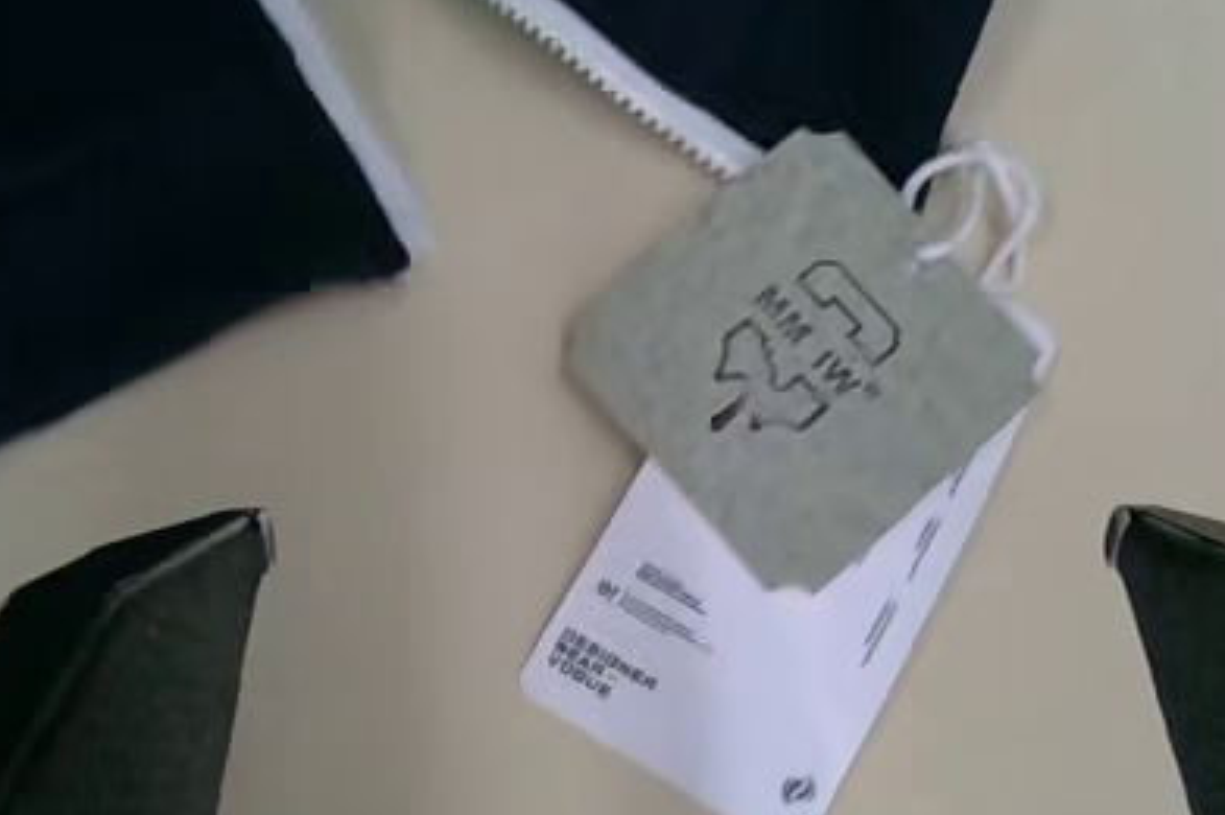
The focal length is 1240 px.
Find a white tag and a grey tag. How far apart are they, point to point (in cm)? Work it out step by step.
White tag: at (731, 684), depth: about 21.3 cm
Grey tag: at (809, 377), depth: about 23.1 cm
Gap in the image plane: about 5.6 cm
Depth gap = 23.1 - 21.3 = 1.8 cm
Distance = sqrt(gap in the image plane^2 + depth gap^2) = sqrt(5.6^2 + 1.8^2) = 5.9 cm
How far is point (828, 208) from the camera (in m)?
0.242
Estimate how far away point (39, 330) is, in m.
0.224
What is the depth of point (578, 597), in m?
0.218
